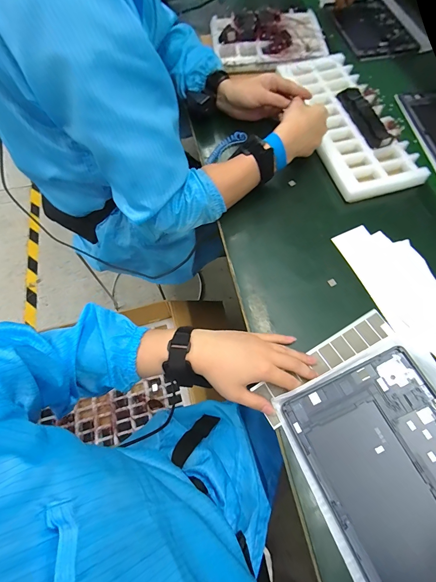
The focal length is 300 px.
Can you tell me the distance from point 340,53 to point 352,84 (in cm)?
10.8

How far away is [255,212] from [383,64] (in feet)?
1.771

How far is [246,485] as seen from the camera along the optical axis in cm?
43.6

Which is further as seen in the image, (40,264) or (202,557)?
(40,264)

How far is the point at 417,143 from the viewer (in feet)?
1.730

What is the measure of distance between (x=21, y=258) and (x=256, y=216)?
120.5cm

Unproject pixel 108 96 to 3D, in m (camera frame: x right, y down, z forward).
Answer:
(-0.125, -0.223, 0.347)

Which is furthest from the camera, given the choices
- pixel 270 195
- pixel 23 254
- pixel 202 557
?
pixel 23 254

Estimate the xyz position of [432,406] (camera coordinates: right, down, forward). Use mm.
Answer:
(247, 133, 331)

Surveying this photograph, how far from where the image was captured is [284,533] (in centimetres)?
88.8

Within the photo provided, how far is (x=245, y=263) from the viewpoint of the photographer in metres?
0.474

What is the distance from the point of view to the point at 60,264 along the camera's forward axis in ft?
4.374

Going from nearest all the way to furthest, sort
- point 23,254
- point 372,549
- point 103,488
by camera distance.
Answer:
point 103,488
point 372,549
point 23,254

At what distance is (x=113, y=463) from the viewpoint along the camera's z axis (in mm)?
230

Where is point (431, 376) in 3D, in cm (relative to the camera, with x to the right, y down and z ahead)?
(25.0, 10.0, 33.8)

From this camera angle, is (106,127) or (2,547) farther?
(106,127)

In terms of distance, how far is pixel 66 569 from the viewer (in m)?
0.154

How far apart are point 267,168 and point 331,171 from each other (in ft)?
0.447

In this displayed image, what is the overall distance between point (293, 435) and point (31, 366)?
29.9 centimetres

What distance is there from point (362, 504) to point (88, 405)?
2.741 feet

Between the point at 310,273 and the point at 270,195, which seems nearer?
the point at 310,273

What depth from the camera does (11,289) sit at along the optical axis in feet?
4.195

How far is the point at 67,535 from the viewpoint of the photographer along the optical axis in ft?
0.532
